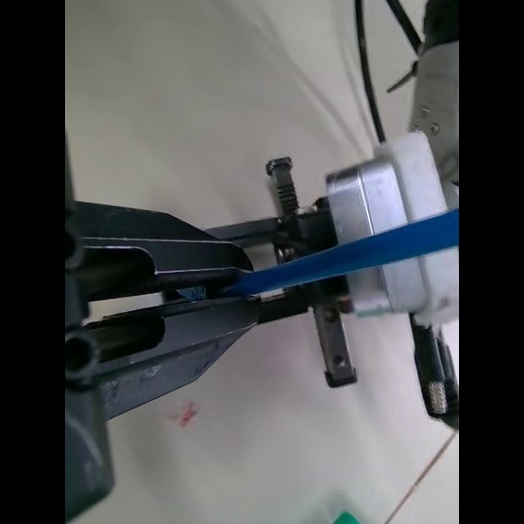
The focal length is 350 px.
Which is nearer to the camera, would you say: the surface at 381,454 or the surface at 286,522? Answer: the surface at 286,522
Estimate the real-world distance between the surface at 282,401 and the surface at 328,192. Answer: 14 centimeters
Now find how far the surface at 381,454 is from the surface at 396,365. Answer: 6 centimeters
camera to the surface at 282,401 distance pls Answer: 20 centimeters
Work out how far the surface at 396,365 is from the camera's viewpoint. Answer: 24 centimeters
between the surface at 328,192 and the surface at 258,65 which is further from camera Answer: the surface at 258,65
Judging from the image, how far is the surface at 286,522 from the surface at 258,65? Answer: 28 centimeters
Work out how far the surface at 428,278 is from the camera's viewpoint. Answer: 10 centimeters
